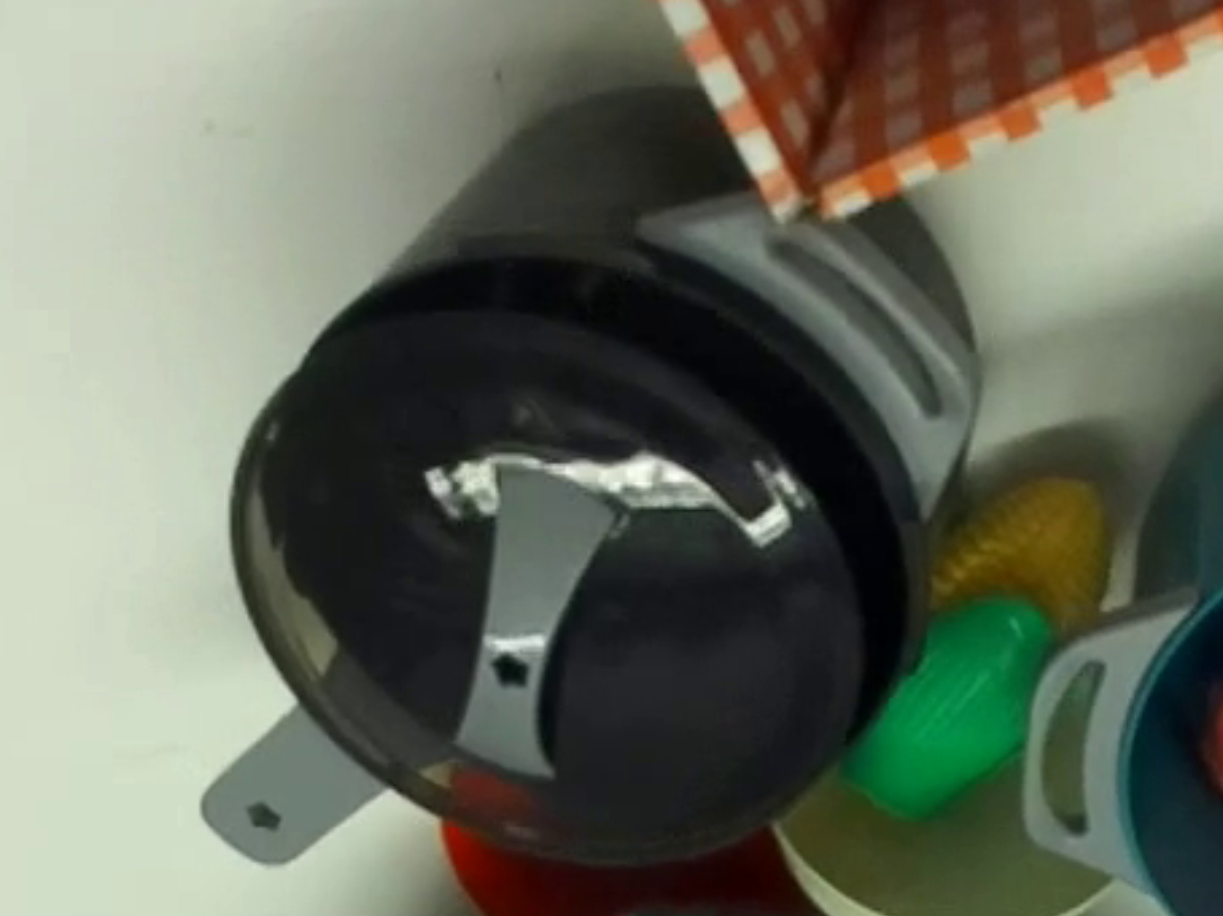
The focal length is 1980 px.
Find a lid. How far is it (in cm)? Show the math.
Pixel: (540, 561)
Edge pixels: (292, 381), (801, 789)
Span in the image = sqrt((801 - 292)**2 + (789 - 381)**2) = 652 px
Actual span ~ 10.6 cm
Distance from the camera = focal length * actual span / span in the image = 1980 * 10.6 / 652 = 32.2 cm
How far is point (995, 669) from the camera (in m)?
0.387
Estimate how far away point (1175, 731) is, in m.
0.398
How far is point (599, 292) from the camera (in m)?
0.298
